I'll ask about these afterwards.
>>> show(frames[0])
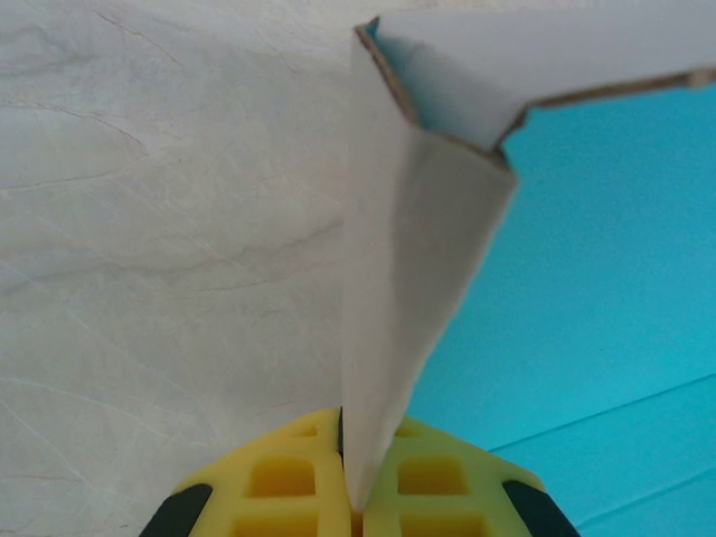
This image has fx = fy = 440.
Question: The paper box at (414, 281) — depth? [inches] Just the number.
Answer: 2.1

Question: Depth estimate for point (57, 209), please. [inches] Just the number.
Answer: 7.5

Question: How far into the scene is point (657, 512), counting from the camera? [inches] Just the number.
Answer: 5.9

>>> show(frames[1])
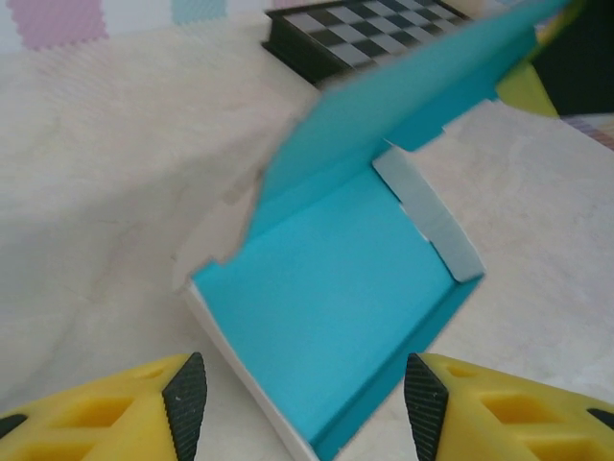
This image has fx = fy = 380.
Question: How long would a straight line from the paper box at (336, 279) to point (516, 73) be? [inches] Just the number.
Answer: 6.4

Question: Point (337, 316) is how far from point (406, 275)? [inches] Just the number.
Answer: 2.8

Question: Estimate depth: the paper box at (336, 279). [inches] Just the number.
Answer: 10.3

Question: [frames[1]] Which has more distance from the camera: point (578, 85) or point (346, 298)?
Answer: point (346, 298)

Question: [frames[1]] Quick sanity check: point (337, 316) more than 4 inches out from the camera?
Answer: Yes.

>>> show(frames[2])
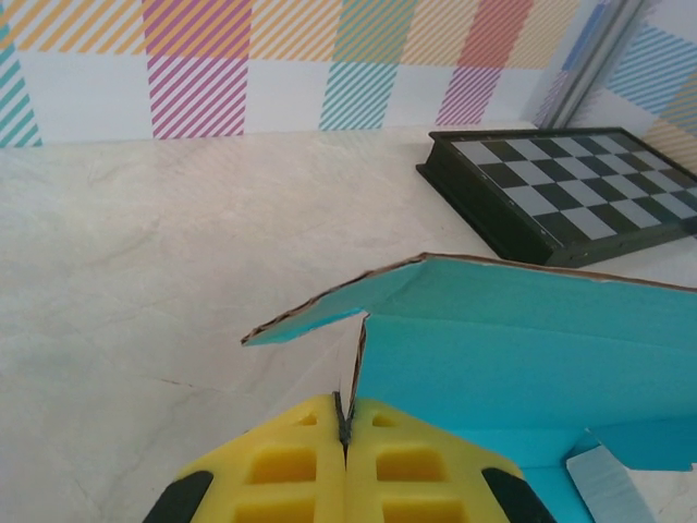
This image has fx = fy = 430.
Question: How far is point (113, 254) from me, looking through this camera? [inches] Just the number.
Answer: 11.5

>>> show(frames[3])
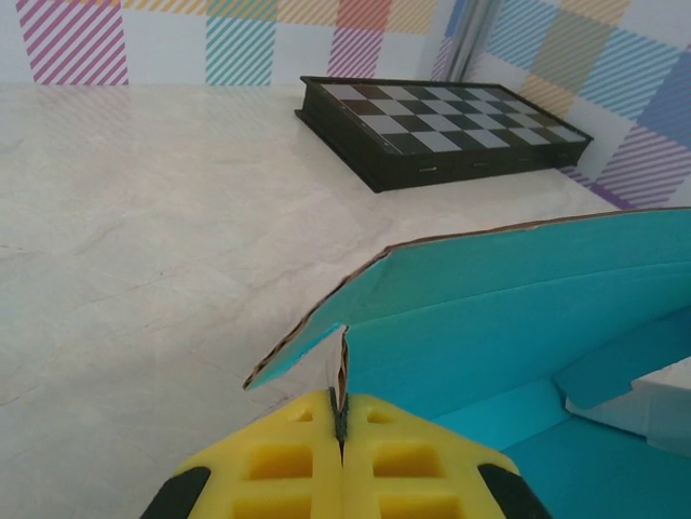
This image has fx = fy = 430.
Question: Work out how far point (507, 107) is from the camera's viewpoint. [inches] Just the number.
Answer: 23.0

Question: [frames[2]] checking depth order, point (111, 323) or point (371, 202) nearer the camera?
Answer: point (111, 323)

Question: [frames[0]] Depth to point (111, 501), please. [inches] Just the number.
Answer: 6.3

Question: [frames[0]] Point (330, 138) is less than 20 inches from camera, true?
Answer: Yes.

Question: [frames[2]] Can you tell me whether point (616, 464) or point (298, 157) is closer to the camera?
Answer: point (616, 464)

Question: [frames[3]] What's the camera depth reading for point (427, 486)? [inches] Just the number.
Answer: 2.2

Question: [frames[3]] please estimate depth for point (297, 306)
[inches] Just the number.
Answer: 10.8

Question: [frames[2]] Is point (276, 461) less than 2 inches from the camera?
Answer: No.

